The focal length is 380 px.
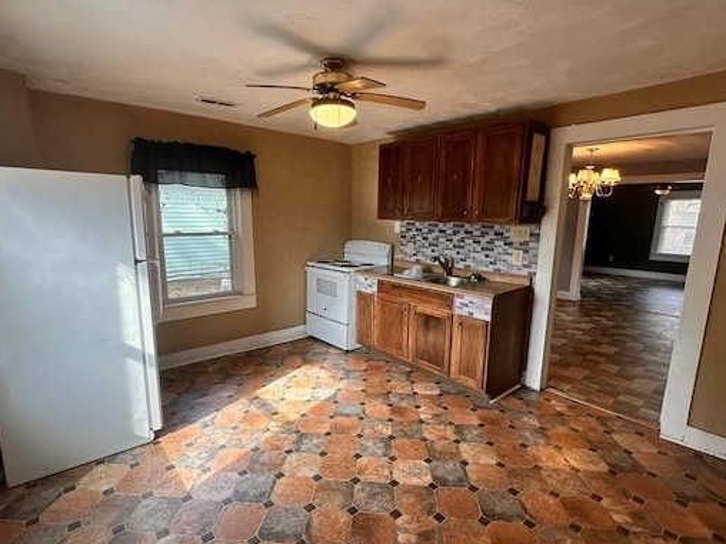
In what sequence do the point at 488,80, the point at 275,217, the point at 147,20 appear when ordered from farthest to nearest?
the point at 275,217 → the point at 488,80 → the point at 147,20

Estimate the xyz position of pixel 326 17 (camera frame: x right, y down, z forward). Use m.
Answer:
(-0.16, -1.09, 1.68)

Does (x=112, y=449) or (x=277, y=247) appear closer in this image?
(x=112, y=449)

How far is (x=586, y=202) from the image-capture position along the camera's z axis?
6.46 m

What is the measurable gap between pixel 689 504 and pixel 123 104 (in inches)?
178

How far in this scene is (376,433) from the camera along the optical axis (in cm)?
253

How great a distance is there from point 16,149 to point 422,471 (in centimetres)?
313

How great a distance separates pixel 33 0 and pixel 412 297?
2.91m

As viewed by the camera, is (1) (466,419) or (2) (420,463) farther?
(1) (466,419)

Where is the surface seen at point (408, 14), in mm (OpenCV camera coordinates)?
(186, -1085, 1658)

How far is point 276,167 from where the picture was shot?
402cm

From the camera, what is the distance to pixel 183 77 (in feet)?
8.03

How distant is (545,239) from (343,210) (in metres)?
2.38

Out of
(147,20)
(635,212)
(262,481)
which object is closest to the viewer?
(147,20)

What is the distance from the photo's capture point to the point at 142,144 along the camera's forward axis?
3080mm

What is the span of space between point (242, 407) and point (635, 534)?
242 centimetres

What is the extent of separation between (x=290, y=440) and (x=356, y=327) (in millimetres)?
1693

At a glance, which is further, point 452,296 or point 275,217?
point 275,217

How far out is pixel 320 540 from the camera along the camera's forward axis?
5.54ft

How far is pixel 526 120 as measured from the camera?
9.32 feet

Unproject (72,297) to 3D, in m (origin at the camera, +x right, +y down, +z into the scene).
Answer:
(-1.57, 0.14, 2.00)

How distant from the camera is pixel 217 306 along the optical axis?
3742 mm

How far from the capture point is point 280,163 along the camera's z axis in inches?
159
